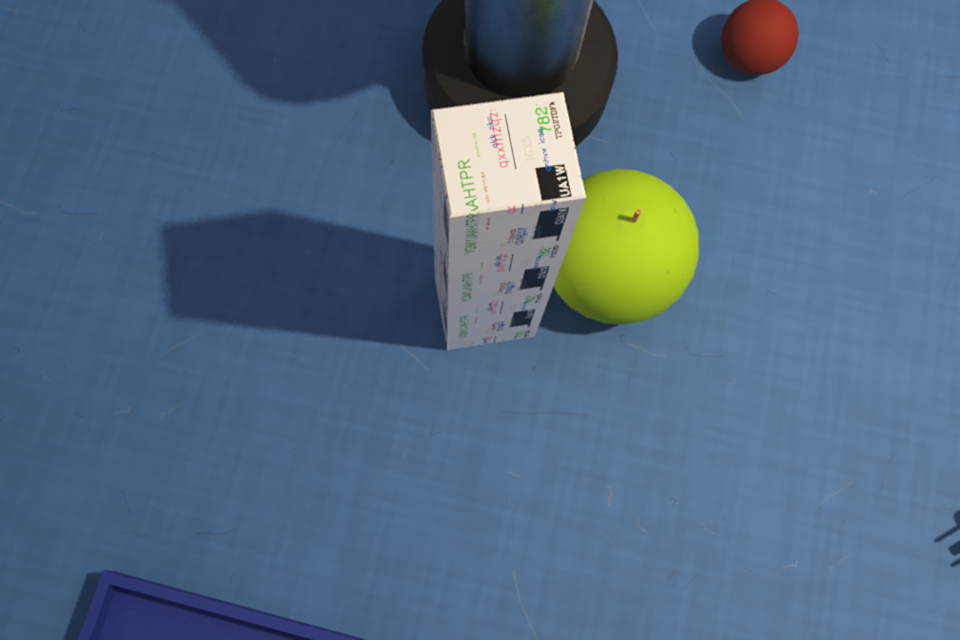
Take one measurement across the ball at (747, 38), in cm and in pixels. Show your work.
Real size ≈ 3.8 cm
Opposite edges: (721, 38), (797, 38)
Apparent size = 797 - 721 = 76 px
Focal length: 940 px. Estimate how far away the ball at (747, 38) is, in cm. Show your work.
Depth = focal length * real size / apparent size = 940 * 3.8 / 76 = 47.0 cm
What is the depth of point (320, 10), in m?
0.517
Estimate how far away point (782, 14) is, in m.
0.483
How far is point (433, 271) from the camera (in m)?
0.479
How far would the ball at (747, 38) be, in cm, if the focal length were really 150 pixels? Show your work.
Depth = focal length * real size / apparent size = 150 * 3.8 / 76 = 7.5 cm
